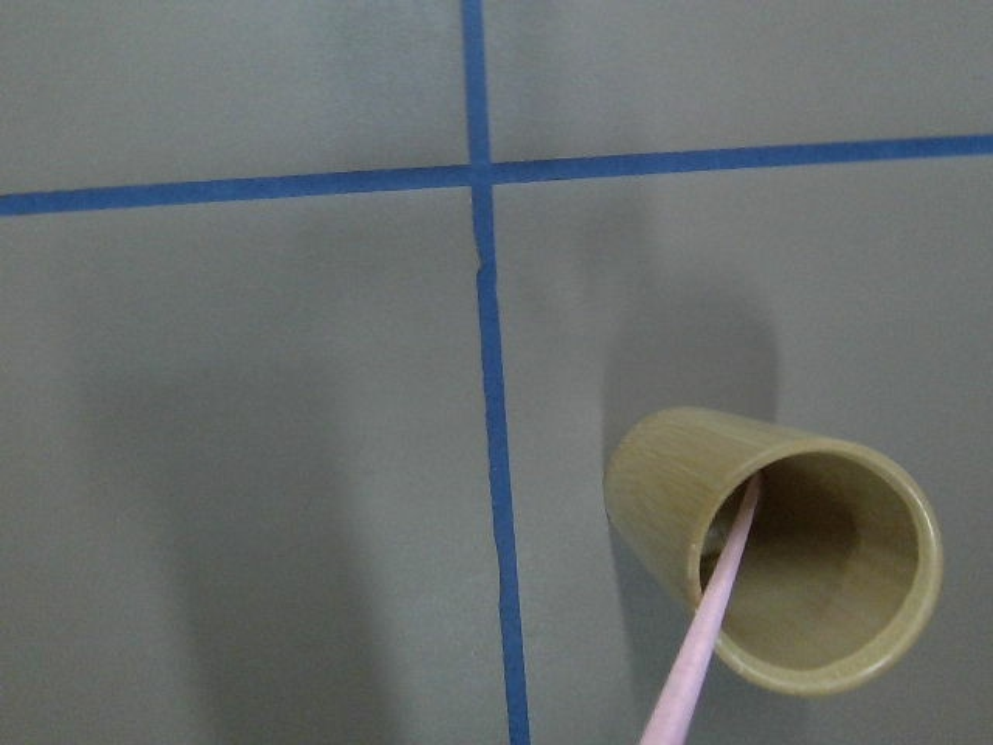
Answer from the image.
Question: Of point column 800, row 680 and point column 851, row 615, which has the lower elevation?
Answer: Point column 851, row 615.

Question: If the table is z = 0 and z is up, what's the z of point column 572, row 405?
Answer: 0.0 centimetres.

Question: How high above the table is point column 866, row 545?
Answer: 9.3 centimetres.

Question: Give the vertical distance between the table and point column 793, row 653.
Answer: 11.3 centimetres.

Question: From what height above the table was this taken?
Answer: 34.3 centimetres.

